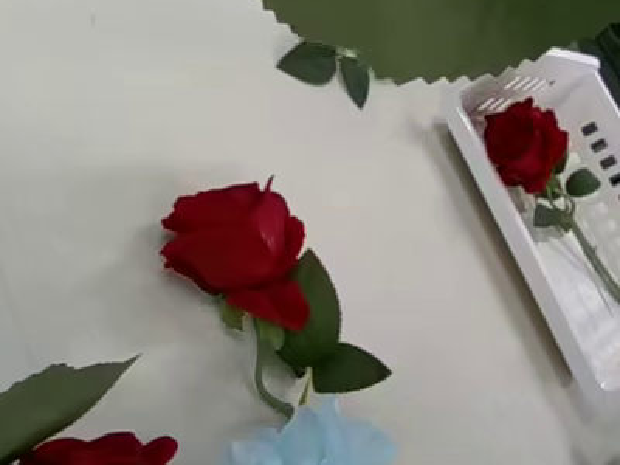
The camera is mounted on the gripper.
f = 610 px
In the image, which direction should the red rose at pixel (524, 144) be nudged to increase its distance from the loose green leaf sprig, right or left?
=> right
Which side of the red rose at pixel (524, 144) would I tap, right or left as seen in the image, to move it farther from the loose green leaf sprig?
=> left
